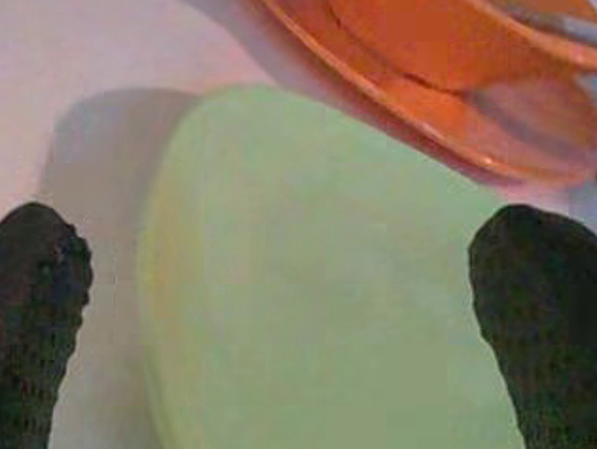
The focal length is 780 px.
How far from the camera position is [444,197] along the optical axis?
0.273 metres

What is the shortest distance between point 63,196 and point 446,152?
19.2 cm

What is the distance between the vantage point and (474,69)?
0.351 m

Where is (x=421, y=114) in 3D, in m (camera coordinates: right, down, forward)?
(0.053, -0.048, 0.346)

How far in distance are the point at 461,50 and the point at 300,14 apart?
0.232ft

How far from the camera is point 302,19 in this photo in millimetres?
331

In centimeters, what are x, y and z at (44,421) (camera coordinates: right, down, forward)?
(-2.7, 2.1, 8.0)

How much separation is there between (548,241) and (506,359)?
0.015 metres

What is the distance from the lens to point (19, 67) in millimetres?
219

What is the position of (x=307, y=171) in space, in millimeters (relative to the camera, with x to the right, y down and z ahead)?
(2, -17, 255)

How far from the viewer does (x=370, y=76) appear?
1.114 feet

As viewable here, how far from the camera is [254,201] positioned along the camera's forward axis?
22.9 centimetres

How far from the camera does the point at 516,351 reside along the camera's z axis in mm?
94

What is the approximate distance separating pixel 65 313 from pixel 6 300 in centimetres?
1.4

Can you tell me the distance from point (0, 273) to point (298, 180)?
173 millimetres

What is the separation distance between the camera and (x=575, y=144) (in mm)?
414

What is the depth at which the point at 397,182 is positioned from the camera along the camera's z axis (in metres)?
0.269
